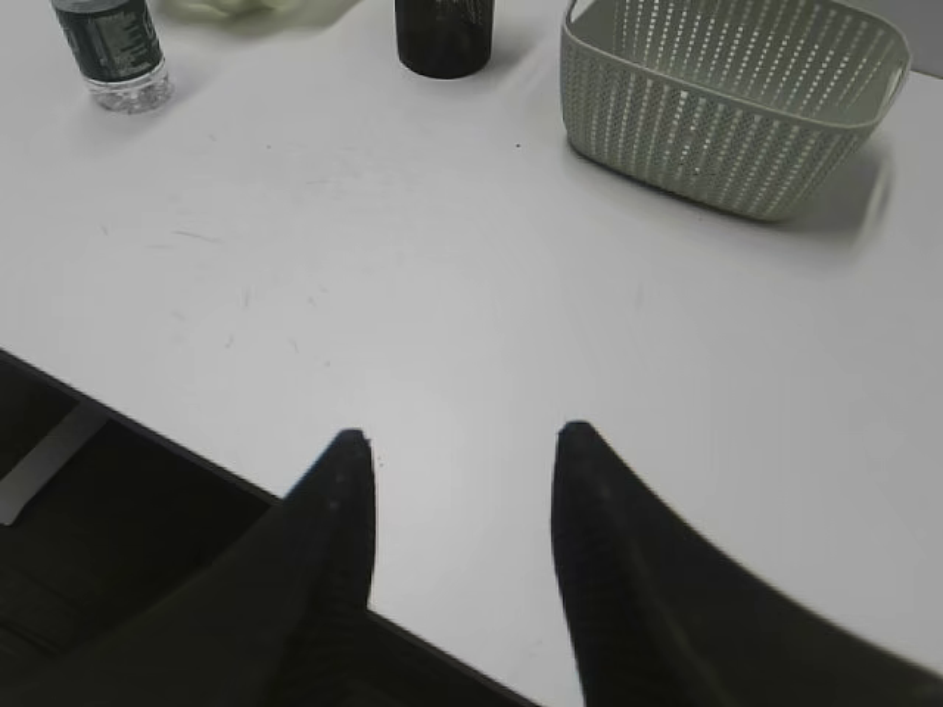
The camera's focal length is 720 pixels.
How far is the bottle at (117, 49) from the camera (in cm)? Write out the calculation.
Real size ≈ 5.5 cm
Opposite edges: (78, 63), (156, 37)
Apparent size = √((156 - 78)² + (63 - 37)²) = 82 px
Distance = focal length · real size / apparent size = 720 · 5.5 / 82 = 48.3 cm
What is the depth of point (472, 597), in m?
0.329
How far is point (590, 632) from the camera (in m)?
0.098
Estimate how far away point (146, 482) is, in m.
1.113
